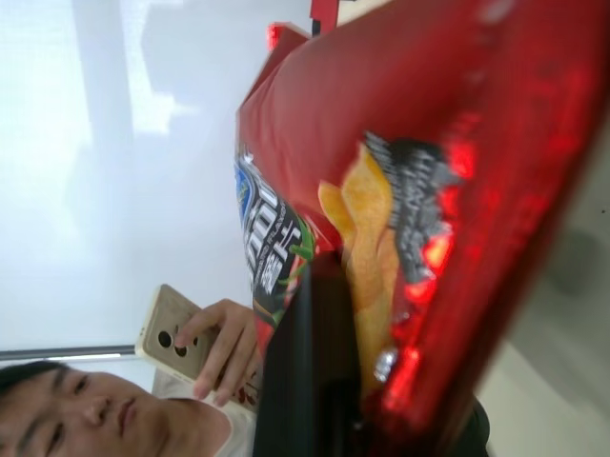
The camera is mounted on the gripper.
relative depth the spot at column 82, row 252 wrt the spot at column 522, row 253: 29.0 in
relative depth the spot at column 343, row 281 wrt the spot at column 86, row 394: -13.0 in
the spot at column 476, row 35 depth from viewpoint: 3.2 in
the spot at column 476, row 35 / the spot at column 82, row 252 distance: 35.1 in
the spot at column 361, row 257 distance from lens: 3.0 in
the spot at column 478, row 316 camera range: 2.6 in
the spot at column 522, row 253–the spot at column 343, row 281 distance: 1.3 in
